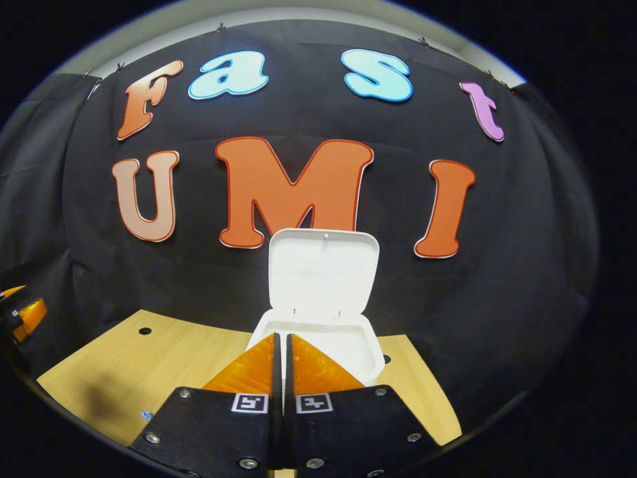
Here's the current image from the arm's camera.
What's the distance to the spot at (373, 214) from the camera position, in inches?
Approximately 18.8 in.

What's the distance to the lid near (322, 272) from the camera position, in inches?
Approximately 14.2 in.

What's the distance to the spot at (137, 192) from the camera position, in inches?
Approximately 17.0 in.

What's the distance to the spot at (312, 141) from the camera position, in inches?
Approximately 16.3 in.

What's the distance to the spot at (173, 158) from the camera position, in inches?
Approximately 16.0 in.

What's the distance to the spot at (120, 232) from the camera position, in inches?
Approximately 18.6 in.

